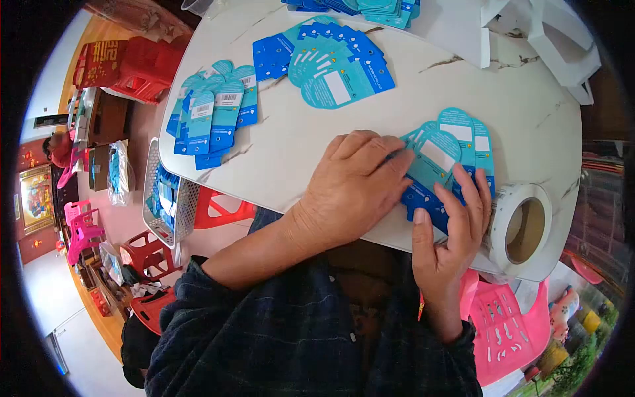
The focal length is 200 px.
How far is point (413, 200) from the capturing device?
0.211m

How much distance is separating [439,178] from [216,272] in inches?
11.49

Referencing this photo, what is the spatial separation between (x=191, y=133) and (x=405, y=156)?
279mm

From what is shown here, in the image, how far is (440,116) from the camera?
0.193 meters

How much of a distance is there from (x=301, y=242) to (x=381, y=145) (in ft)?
0.391

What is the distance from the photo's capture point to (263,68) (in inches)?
8.32

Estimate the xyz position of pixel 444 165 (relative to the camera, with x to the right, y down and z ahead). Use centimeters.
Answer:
(13.1, -4.1, 19.7)

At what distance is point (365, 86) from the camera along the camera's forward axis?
0.665 ft

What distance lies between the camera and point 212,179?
0.254m

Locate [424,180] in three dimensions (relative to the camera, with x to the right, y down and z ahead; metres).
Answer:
(0.107, -0.024, 0.205)

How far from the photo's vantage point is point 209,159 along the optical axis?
241 mm

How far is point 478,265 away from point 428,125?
203mm

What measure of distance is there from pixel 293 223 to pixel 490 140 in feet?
0.806

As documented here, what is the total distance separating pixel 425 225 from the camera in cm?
18.2

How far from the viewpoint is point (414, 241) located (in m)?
0.189

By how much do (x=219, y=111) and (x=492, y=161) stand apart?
349 millimetres

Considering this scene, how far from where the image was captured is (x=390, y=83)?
0.651 feet

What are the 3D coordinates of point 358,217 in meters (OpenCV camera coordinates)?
(0.027, 0.014, 0.178)
